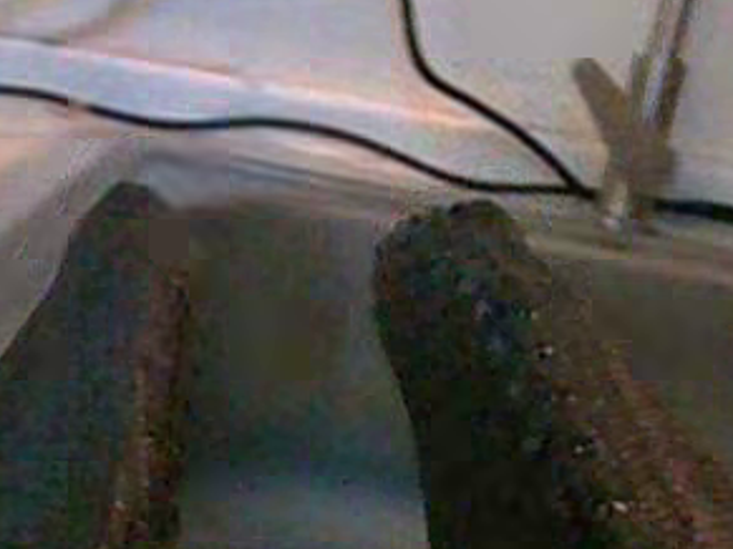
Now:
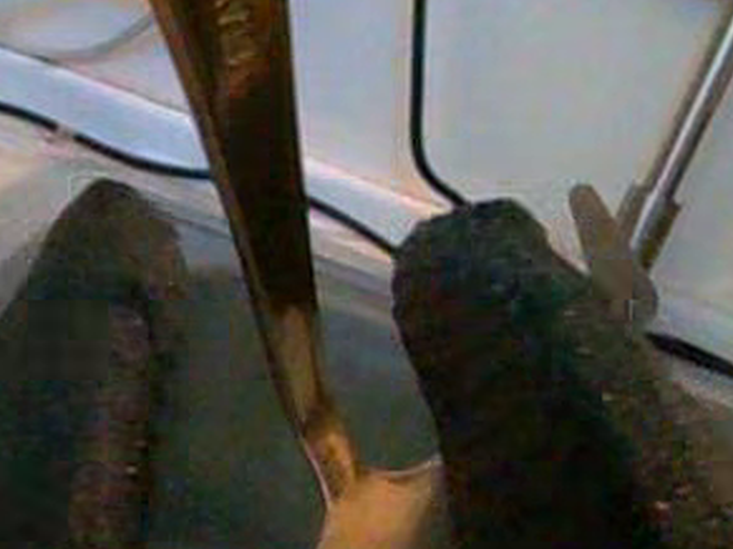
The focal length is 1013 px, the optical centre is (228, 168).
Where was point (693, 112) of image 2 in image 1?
out of view
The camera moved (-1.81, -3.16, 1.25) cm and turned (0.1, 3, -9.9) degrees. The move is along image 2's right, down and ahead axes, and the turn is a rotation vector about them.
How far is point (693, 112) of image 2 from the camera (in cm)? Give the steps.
Same point in image 1: out of view, so can't triangulate
Depth: about 50.3 cm
